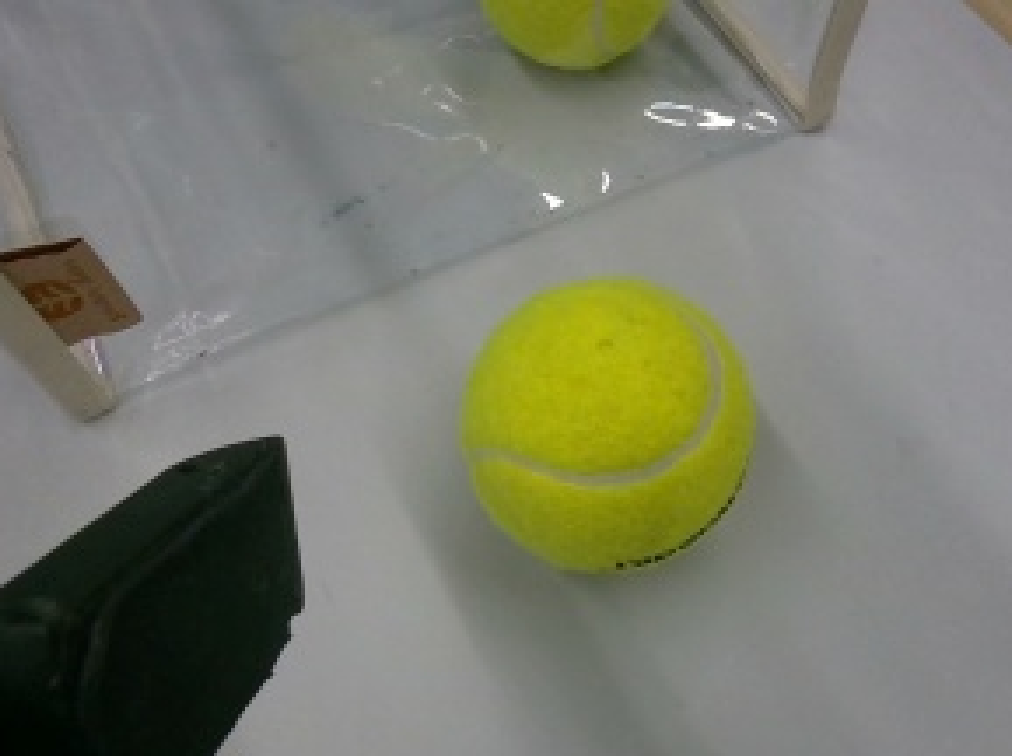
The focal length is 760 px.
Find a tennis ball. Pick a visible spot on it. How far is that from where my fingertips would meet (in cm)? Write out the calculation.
Where the fingertips would meet: at (661, 463), depth ≈ 11.2 cm
Tennis ball: at (611, 418), depth ≈ 14.4 cm
Ahead = object depth - fingertip depth = 14.4 - 11.2 = 3.2 cm
Right of the fingertips ≈ -0.7 cm
Down from the fingertips ≈ -0.7 cm
Straight-line distance = √(ahead² + right² + down²) = √(3.2² + (-0.7)² + (-0.7)²) = 3.3 cm
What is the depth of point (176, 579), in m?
0.063
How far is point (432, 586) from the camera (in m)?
0.191
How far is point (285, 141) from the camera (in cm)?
25.0
